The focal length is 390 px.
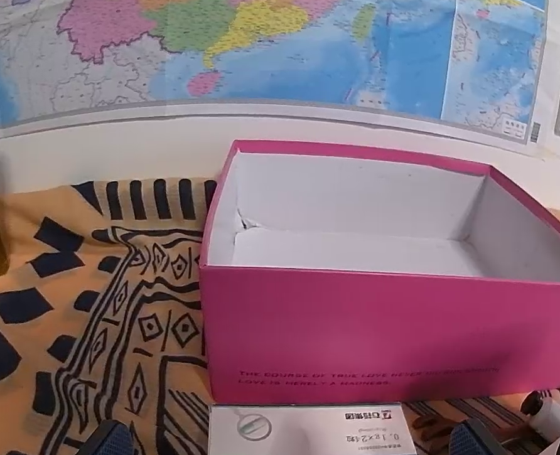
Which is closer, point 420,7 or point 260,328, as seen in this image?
point 260,328

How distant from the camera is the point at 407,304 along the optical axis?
0.630 ft

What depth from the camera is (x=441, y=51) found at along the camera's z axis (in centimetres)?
39.1

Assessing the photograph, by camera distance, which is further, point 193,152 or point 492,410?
point 193,152

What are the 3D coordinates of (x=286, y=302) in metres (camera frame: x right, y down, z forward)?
(0.003, 0.037, 0.190)

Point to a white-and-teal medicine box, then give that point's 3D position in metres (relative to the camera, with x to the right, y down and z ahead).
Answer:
(307,454), at (0.014, 0.117, 0.176)

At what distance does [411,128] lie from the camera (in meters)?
0.43

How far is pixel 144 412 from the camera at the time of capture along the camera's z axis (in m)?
0.22

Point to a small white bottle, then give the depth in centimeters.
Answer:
(549,413), 18.0 centimeters

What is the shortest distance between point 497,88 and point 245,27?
0.30m

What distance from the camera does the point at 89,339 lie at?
27.5 cm

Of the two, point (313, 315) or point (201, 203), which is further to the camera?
point (201, 203)

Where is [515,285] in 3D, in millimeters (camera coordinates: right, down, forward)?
(133, 27, 188)

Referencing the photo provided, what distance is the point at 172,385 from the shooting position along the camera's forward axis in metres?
0.24

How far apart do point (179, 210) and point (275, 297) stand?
27.2cm

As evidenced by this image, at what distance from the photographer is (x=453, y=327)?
0.659 feet

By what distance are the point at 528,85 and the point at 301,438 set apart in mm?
481

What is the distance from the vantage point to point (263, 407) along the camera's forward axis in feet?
0.67

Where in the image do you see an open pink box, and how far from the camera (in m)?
(389, 334), 0.202 m

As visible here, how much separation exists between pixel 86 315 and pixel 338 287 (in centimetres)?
23.3
